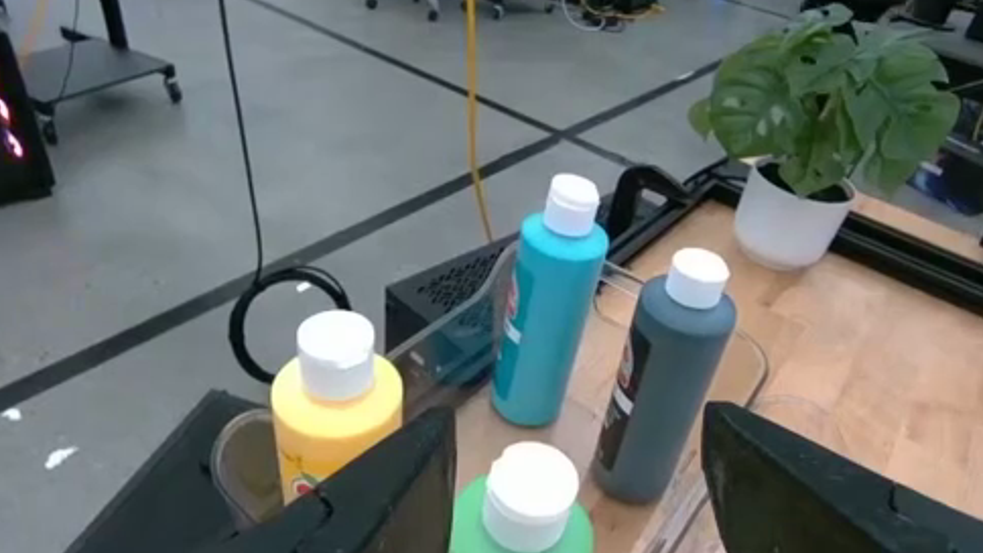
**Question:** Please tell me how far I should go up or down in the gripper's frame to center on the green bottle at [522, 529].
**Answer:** Estimate: 0.072 meters down.

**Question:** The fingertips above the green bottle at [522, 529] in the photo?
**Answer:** Yes.

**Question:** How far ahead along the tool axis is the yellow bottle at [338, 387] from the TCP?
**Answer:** About 0.113 meters.

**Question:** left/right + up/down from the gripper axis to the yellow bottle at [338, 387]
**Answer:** The in-plane displacement from the gripper axis to the yellow bottle at [338, 387] amounts to 0.072 meters left and 0.050 meters down.

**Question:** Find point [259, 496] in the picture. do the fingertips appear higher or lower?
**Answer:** The fingertips are higher in the picture.

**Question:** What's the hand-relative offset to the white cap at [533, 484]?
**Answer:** Approximately 0.004 meters left, 0.060 meters down and 0.068 meters forward.

